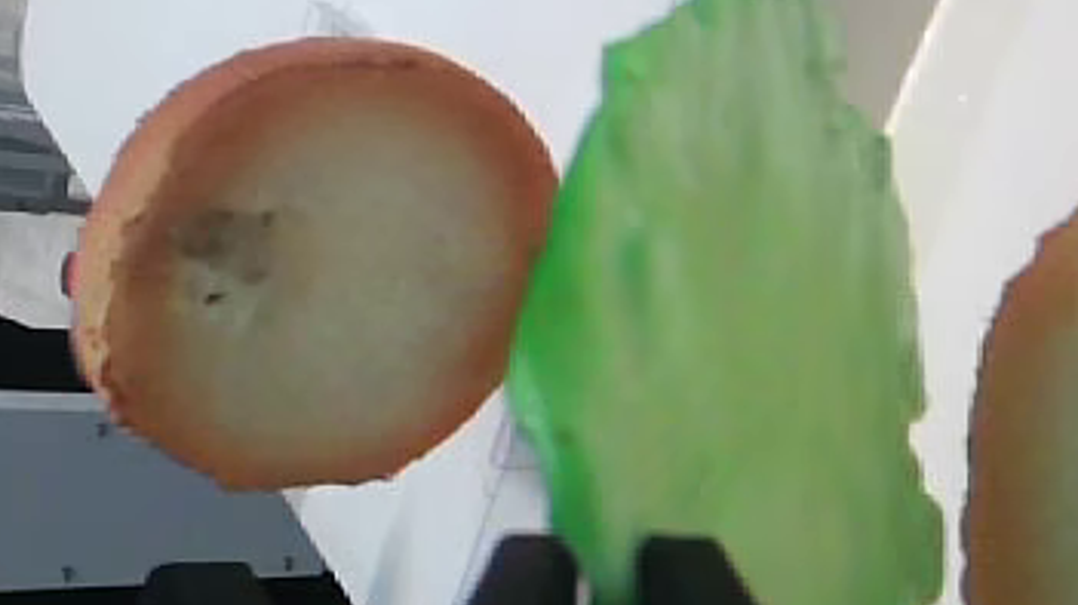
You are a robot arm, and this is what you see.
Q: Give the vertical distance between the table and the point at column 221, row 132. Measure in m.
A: about 0.086 m
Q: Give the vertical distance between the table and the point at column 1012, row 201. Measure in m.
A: about 0.000 m
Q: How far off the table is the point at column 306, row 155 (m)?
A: about 0.070 m
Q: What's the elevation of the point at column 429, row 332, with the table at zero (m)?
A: about 0.035 m
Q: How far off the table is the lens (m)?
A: about 0.193 m
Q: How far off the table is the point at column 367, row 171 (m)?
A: about 0.057 m
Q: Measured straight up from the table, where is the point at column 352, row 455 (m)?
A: about 0.044 m
